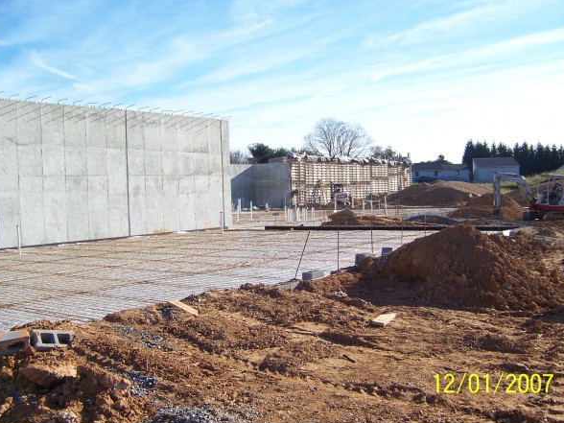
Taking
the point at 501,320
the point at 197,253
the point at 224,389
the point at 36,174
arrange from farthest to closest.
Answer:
the point at 36,174
the point at 197,253
the point at 501,320
the point at 224,389

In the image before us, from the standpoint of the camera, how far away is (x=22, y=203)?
66.0 ft

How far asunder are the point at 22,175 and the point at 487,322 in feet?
58.4

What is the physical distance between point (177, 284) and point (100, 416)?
21.7ft

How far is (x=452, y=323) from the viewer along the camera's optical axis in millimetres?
7754

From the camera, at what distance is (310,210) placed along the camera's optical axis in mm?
44103

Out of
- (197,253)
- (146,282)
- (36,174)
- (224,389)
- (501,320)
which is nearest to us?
(224,389)

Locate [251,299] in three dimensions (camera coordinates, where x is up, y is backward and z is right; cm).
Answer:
(-141, -871, -48)

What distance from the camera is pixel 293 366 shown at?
5890 mm

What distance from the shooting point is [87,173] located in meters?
22.4

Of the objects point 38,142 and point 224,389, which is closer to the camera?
point 224,389

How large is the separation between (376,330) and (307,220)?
24.7 m

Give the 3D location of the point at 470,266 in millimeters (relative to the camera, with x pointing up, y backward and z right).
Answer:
(-964, -9603, 3322)

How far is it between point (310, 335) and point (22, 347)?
136 inches

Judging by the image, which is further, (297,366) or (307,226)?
(307,226)

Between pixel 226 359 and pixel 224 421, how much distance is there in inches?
68.3

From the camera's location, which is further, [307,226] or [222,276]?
[307,226]

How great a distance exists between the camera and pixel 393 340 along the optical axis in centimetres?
693

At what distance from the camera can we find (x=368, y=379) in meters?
5.50

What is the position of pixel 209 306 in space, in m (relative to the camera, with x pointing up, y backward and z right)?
(-1.46, -8.35, -1.11)

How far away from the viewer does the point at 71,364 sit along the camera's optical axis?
5.49 meters

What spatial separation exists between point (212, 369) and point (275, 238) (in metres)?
15.2

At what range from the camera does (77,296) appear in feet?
33.5
